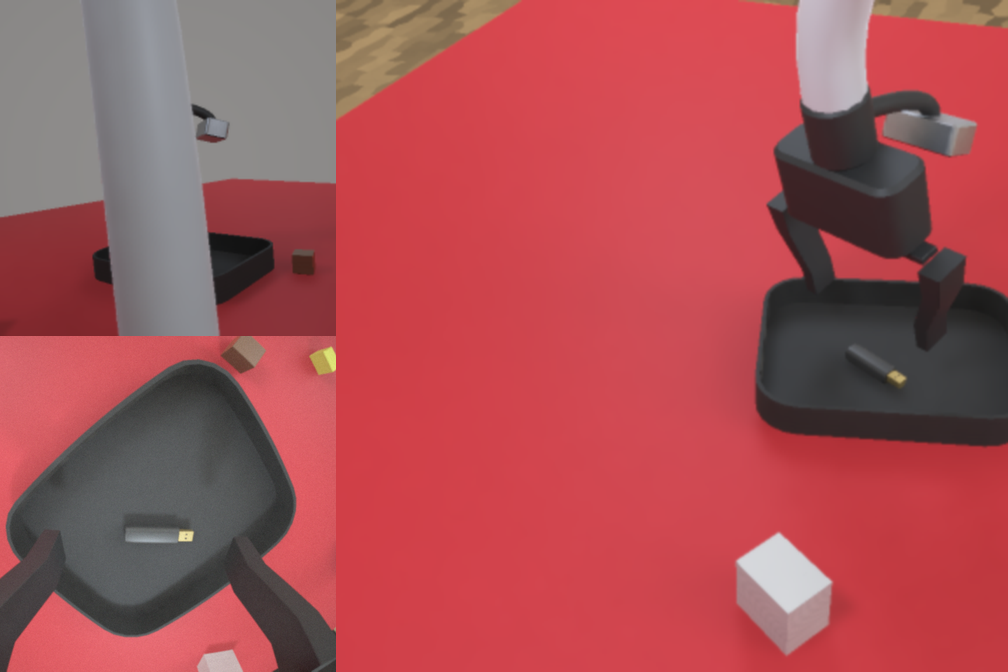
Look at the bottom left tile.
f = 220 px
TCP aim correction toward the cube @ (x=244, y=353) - right by 7.0 cm; up by 11.8 cm
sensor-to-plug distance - 16.0 cm
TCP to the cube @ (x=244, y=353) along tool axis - 6.4 cm
